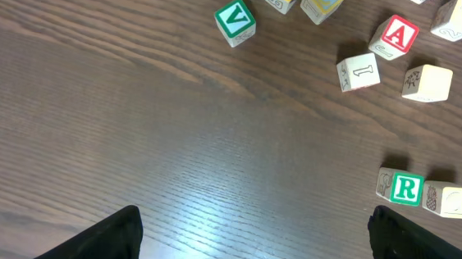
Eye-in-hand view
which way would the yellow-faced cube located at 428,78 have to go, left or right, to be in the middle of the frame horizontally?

left

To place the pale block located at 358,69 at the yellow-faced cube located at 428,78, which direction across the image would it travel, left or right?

right

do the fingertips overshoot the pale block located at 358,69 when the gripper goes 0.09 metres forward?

no

